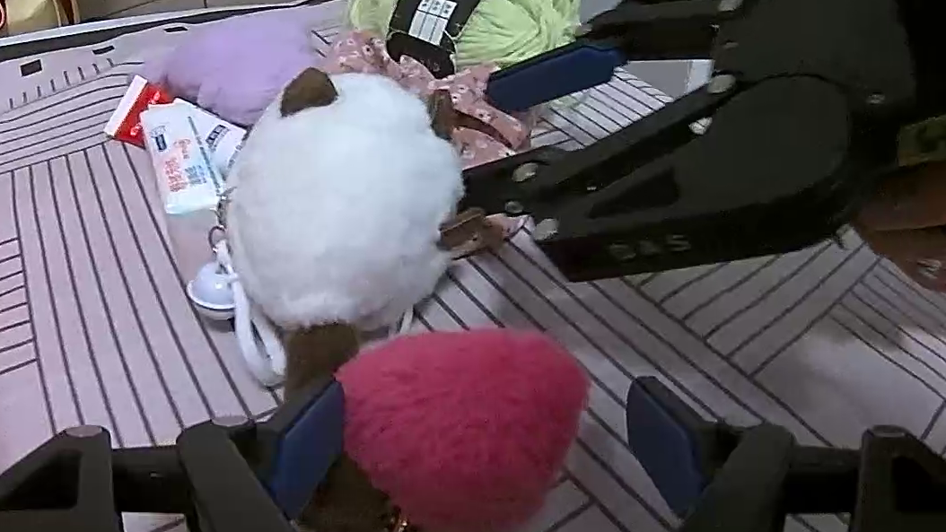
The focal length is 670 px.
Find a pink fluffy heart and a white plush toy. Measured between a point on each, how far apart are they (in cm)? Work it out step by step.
Pink fluffy heart: at (463, 428), depth ≈ 14.1 cm
White plush toy: at (342, 208), depth ≈ 17.7 cm
Gap in the image plane ≈ 5.9 cm
Depth gap = 17.7 - 14.1 = 3.6 cm
Distance = sqrt(gap in the image plane^2 + depth gap^2) = sqrt(5.9^2 + 3.6^2) = 6.9 cm
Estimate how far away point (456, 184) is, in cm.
20.2
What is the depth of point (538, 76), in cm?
23.0
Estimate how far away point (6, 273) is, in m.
0.220
